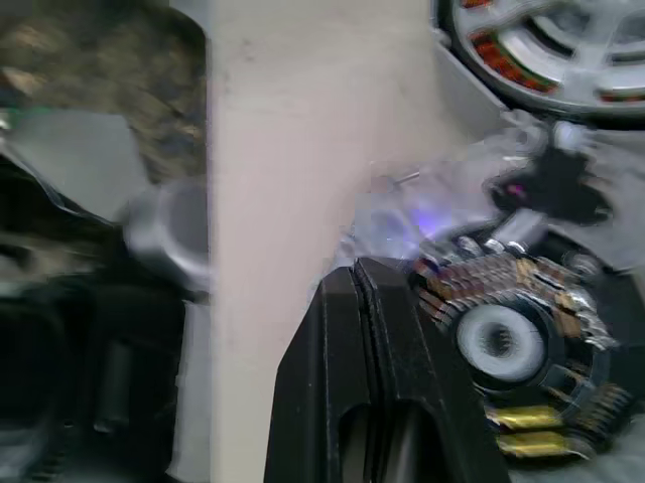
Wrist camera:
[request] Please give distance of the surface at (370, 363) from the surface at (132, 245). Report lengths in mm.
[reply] 284 millimetres
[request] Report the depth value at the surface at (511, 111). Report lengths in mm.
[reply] 107 millimetres
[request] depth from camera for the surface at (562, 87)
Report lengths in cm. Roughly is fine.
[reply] 10 centimetres
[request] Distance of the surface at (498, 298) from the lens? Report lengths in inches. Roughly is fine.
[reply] 4 inches
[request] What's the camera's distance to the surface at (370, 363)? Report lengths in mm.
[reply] 65 millimetres
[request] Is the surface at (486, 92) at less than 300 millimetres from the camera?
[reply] yes
